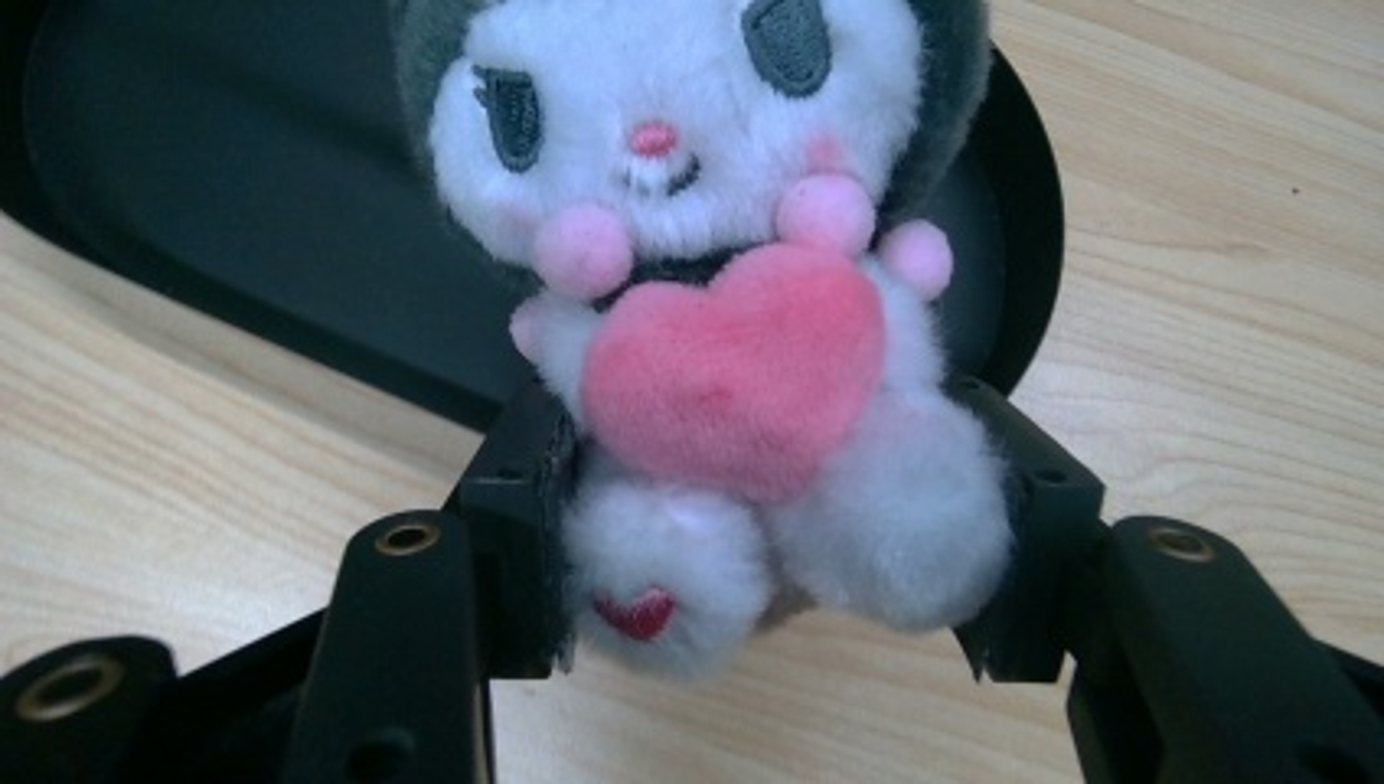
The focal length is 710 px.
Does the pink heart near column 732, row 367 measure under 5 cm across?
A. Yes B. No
A
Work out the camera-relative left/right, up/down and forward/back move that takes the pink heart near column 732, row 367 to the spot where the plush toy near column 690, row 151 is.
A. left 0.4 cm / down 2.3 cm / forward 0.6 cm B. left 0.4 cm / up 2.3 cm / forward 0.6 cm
B
